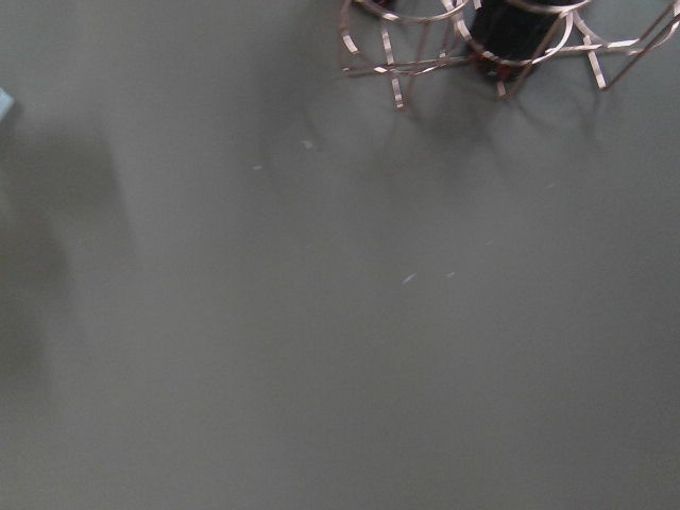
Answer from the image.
- Estimate, in the real 3D scene, the distance from the spot at pixel <435, 276> to the spot at pixel <104, 318>. [millimetres]
= 246
- For this image, determine the depth of the spot at pixel <33, 485>. [millimetres]
= 325
- How far away does the spot at pixel <435, 276> sit from the point where this was shot? [millimetres]
= 384
